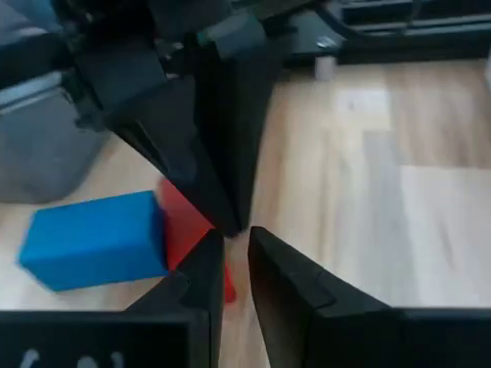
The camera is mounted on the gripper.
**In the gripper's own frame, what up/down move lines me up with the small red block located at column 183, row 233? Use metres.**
0.026 metres down

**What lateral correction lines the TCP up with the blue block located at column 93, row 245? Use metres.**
0.058 metres left

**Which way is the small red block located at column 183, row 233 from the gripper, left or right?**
left

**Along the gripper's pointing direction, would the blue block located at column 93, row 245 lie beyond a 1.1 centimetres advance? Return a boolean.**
true

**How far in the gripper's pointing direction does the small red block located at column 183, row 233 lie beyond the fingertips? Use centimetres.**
5.3 centimetres

